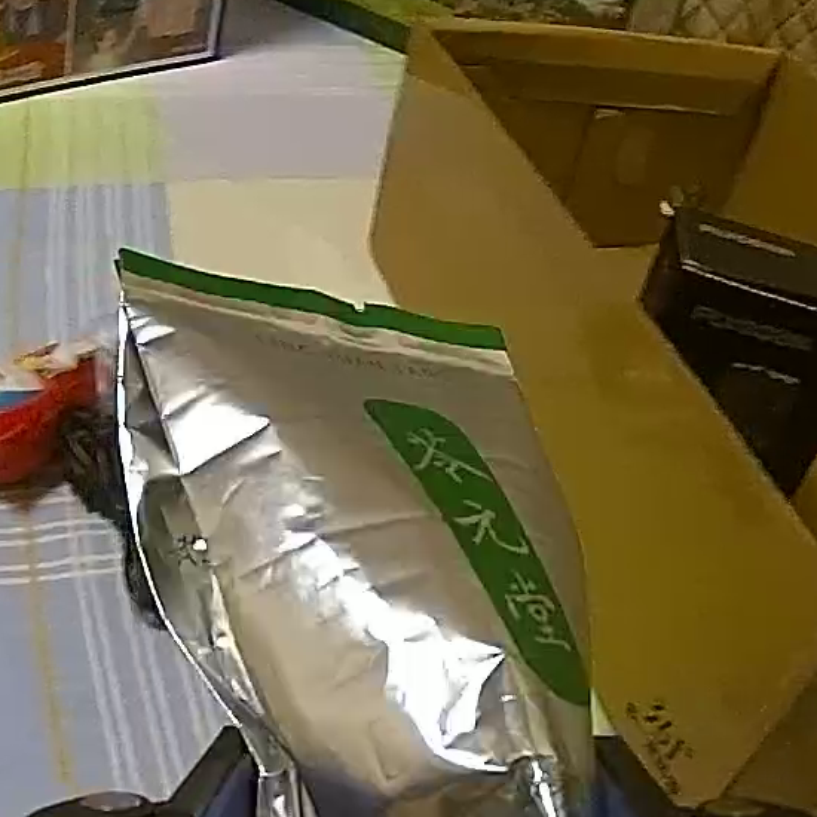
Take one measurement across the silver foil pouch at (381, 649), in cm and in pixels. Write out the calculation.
Actual size ~ 5.1 cm
Endpoints: (198, 669), (578, 629)
Size in pixels = sqrt((578 - 198)**2 + (669 - 629)**2) = 382 px
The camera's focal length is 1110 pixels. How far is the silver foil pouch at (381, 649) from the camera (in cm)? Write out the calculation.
Depth = focal length * actual size / size in pixels = 1110 * 5.1 / 382 = 14.8 cm
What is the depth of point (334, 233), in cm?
56.1
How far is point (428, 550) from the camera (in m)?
0.147
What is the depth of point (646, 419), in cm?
33.6
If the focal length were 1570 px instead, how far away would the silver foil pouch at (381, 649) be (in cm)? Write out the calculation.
Depth = focal length * actual size / size in pixels = 1570 * 5.1 / 382 = 21.0 cm
